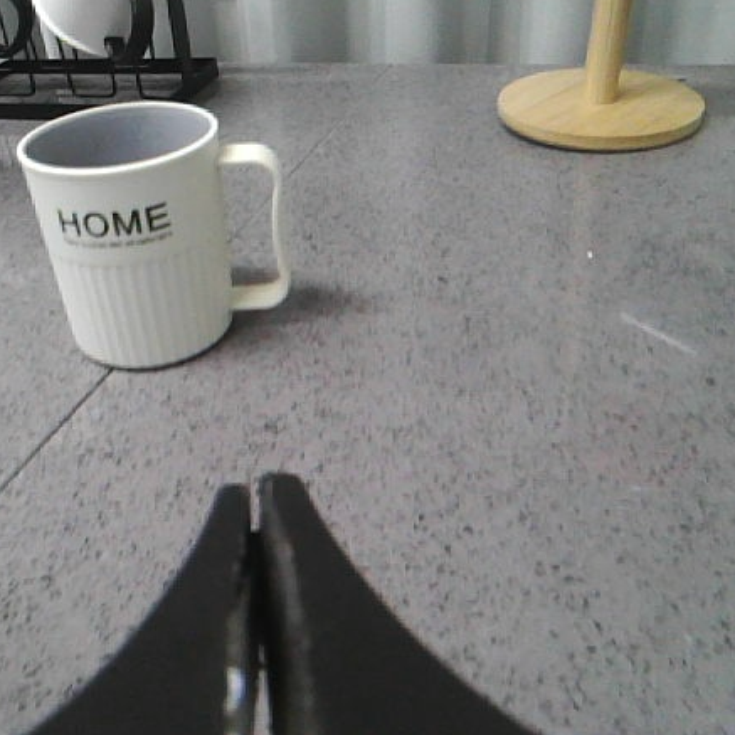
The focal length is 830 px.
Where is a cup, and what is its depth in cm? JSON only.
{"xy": [121, 175], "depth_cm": 31.1}
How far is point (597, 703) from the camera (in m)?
0.220
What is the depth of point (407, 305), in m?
0.390
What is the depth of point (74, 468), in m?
0.316
